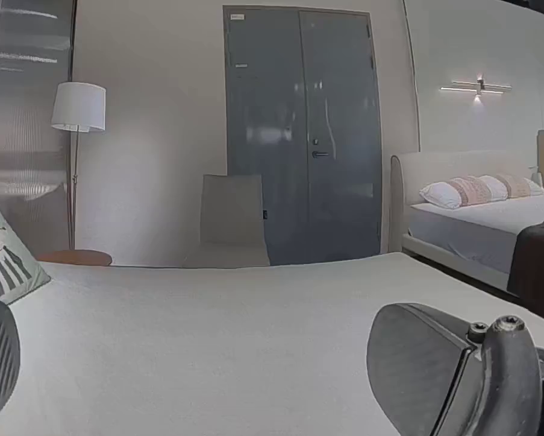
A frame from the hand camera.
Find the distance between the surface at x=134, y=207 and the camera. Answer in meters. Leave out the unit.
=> 2.708
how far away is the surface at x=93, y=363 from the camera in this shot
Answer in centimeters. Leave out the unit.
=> 63.9
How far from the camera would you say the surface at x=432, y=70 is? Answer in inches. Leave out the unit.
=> 121.9
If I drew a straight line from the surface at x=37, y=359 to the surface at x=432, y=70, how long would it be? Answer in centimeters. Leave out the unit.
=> 375.2
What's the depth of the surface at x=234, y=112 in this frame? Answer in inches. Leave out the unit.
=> 109.5
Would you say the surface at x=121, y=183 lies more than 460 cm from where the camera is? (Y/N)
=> N
